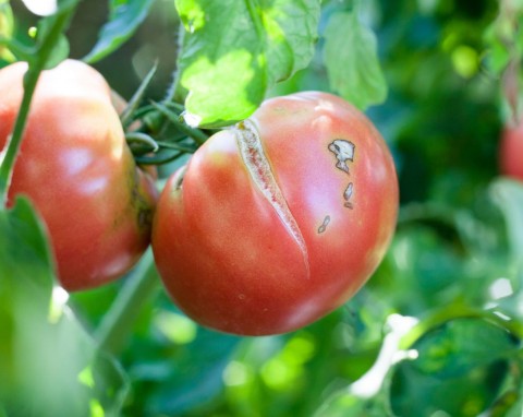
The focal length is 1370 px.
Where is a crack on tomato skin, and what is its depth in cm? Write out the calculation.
Position in the image: (268, 182)
Edge pixels: (239, 123), (309, 276)
Size in the image = √((309 − 239)² + (276 − 123)²) = 168 px
True size ≈ 5.3 cm
Depth = focal length × true size ÷ size in the image = 1370 × 5.3 ÷ 168 = 43.2 cm
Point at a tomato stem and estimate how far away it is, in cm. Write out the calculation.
Position in the image: (128, 307)
Edge pixels: (104, 349), (151, 252)
Size in the image = √((151 − 104)² + (349 − 252)²) = 108 px
True size ≈ 4.5 cm
Depth = focal length × true size ÷ size in the image = 1370 × 4.5 ÷ 108 = 57.1 cm
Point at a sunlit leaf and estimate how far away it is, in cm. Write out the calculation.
Position in the image: (353, 60)
Edge pixels: (338, 12), (367, 106)
Size in the image = √((367 − 338)² + (106 − 12)²) = 98 px
True size ≈ 3.6 cm
Depth = focal length × true size ÷ size in the image = 1370 × 3.6 ÷ 98 = 50.3 cm
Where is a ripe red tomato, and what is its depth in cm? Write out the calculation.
Position in the image: (277, 216)
Edge pixels: (179, 306), (375, 129)
Size in the image = √((375 − 179)² + (306 − 129)²) = 264 px
True size ≈ 8.4 cm
Depth = focal length × true size ÷ size in the image = 1370 × 8.4 ÷ 264 = 43.6 cm
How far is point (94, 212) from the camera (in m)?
0.44
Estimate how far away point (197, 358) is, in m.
0.66
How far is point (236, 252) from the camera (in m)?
0.43
